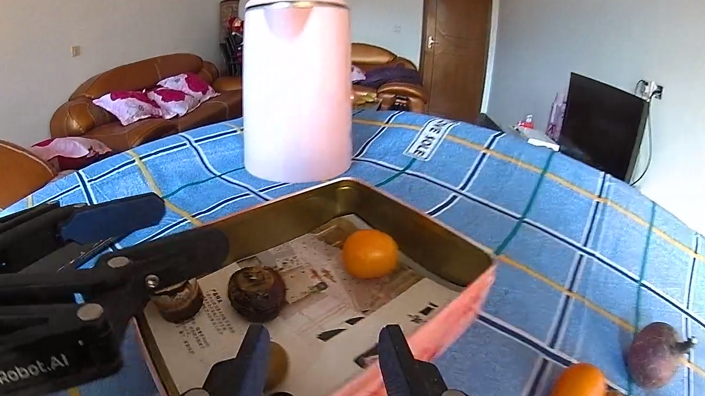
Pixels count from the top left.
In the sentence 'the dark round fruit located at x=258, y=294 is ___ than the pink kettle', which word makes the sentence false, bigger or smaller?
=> Bigger.
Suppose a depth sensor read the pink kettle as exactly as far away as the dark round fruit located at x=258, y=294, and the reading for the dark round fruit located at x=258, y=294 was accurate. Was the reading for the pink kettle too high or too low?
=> Too low.
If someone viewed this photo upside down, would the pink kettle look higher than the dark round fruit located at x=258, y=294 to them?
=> No.
